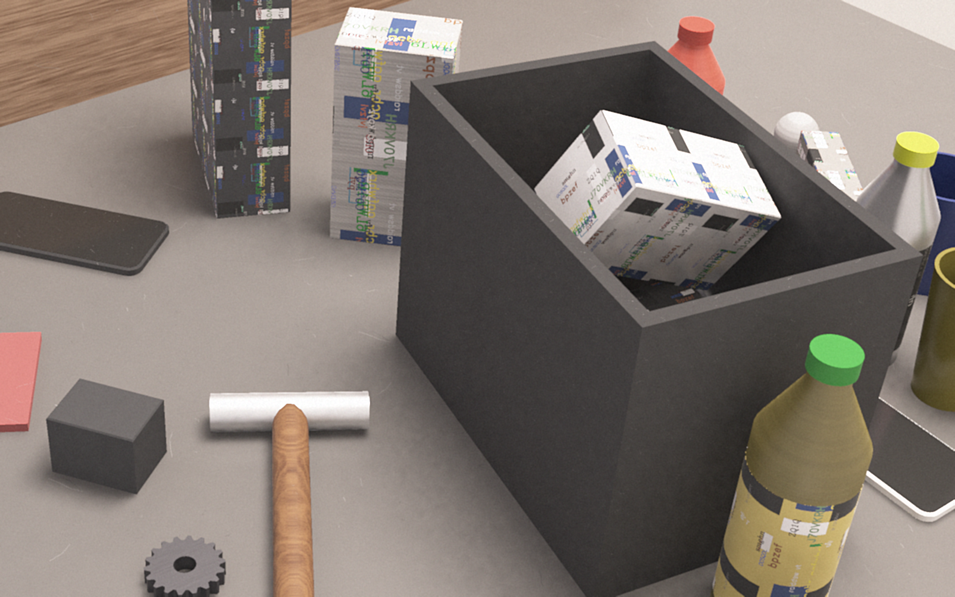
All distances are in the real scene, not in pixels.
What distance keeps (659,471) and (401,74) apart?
417mm

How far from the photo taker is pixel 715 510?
3.052 ft

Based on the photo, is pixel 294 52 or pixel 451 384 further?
pixel 294 52

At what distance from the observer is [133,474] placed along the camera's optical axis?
96.1 cm

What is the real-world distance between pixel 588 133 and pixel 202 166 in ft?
1.616

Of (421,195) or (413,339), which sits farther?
(413,339)

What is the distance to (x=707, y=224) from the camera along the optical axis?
943 mm

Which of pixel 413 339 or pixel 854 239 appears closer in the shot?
pixel 854 239

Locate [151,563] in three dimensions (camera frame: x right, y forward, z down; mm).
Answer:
(-202, 909, 164)

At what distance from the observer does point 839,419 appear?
2.673 feet

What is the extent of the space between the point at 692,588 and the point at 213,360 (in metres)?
0.392

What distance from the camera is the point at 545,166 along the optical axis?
3.587 ft

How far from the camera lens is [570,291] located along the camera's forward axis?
0.863 m

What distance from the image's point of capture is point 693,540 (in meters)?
0.938

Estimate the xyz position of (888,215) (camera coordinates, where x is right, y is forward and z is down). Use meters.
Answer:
(0.301, 1.072, -0.061)

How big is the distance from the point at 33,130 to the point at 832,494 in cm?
83.7

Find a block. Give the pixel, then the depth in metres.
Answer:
(107, 436), 0.948 metres

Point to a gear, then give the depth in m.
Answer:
(185, 558), 0.917 m

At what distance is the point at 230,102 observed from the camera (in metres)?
1.185
